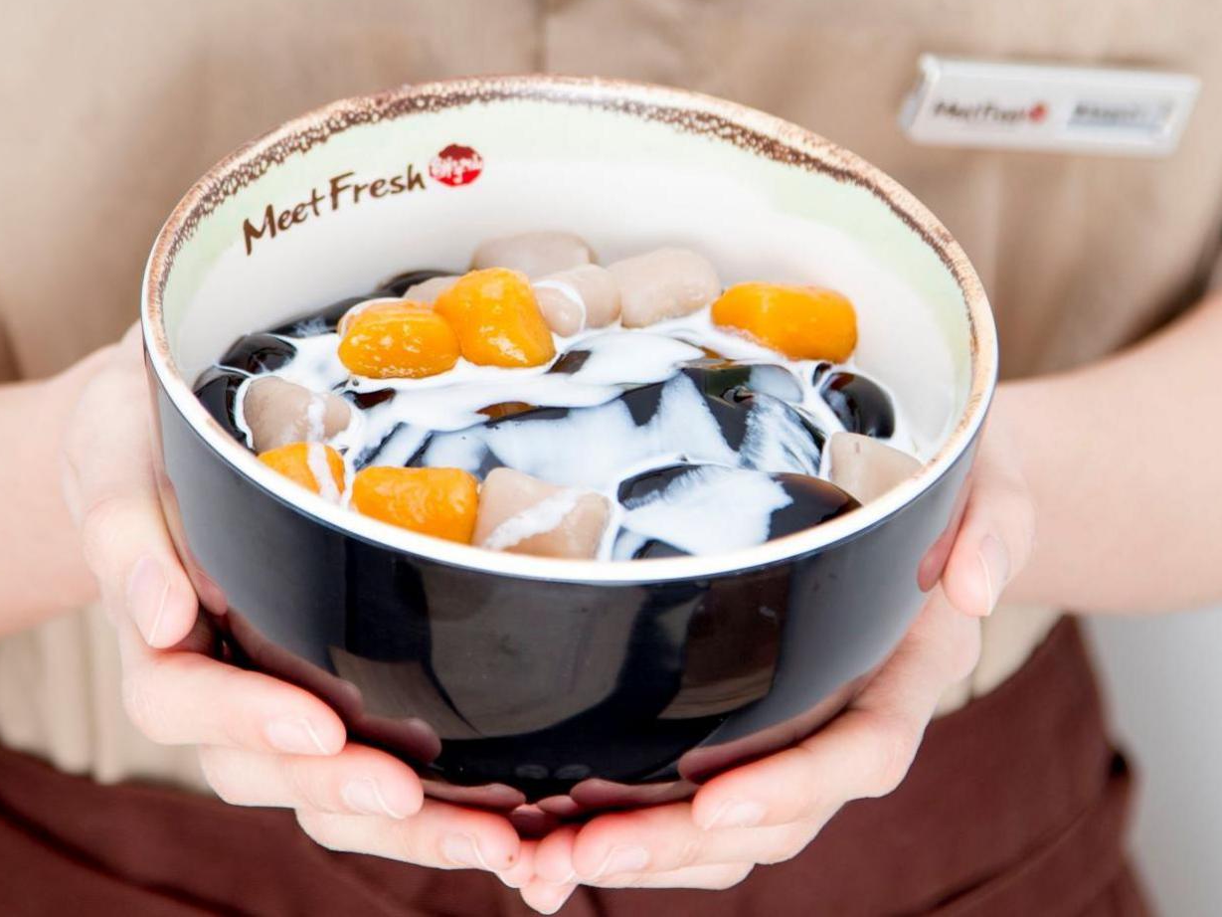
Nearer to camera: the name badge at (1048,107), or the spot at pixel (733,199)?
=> the spot at pixel (733,199)
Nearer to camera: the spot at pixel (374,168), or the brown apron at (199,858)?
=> the spot at pixel (374,168)
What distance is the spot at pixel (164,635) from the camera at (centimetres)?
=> about 40 cm
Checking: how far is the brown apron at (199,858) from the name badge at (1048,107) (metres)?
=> about 0.31 m
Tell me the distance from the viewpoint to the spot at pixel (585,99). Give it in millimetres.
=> about 446 mm
